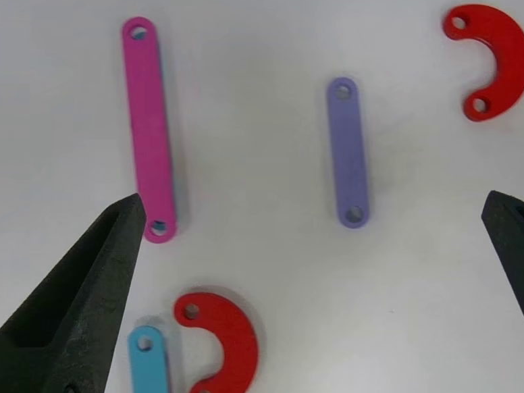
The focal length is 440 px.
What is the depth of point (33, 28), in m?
0.268
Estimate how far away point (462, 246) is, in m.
0.257
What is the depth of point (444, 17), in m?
0.260
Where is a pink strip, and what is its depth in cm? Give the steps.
Position in the image: (152, 155)
Endpoints: (137, 18), (161, 242)
Apparent size = √((161 − 137)² + (242 − 18)²) = 225 px
Actual size ≈ 13.1 cm
Distance = focal length × actual size ÷ apparent size = 440 × 13.1 ÷ 225 = 25.6 cm
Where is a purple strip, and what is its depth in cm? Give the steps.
Position in the image: (344, 111)
Endpoints: (341, 77), (354, 227)
Apparent size = √((354 − 341)² + (227 − 77)²) = 151 px
Actual size ≈ 8.8 cm
Distance = focal length × actual size ÷ apparent size = 440 × 8.8 ÷ 151 = 25.6 cm
